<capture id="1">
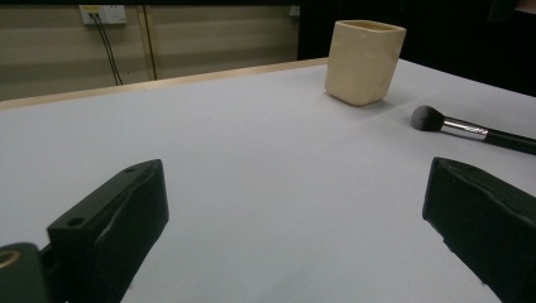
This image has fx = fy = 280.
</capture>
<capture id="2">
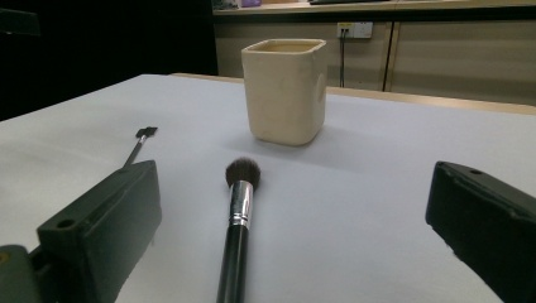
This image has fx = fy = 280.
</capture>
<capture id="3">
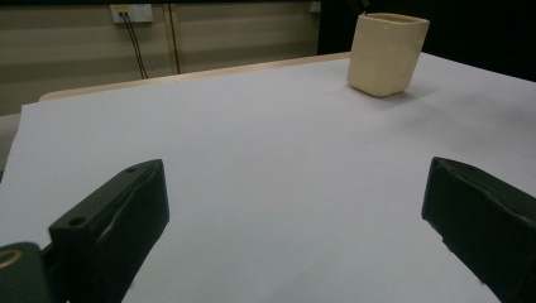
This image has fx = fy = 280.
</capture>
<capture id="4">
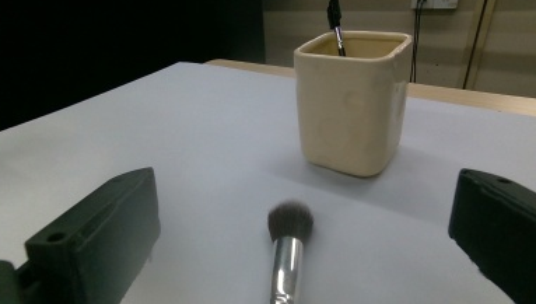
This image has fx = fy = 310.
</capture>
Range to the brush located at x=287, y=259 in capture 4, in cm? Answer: 19.0
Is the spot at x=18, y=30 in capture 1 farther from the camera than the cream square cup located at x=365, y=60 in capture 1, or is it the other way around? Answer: spot at x=18, y=30 in capture 1
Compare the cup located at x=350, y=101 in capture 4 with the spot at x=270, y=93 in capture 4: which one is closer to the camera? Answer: cup located at x=350, y=101 in capture 4
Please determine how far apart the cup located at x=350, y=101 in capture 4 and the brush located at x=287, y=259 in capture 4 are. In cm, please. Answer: 12.5
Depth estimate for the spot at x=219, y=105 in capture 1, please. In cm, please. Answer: 38.7
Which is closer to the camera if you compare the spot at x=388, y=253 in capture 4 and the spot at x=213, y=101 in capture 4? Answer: spot at x=388, y=253 in capture 4
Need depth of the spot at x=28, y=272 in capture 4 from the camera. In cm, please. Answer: 5.9
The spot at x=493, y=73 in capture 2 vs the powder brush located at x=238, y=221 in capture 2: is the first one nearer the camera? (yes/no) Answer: no
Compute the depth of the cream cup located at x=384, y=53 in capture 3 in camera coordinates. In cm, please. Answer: 38.4
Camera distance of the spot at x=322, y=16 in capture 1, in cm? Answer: 130.1
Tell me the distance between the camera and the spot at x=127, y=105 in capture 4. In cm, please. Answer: 49.7
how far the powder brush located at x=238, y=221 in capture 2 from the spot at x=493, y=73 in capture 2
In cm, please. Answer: 148.8
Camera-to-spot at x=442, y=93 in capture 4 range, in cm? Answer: 44.3
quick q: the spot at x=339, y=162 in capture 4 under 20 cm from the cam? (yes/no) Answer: no
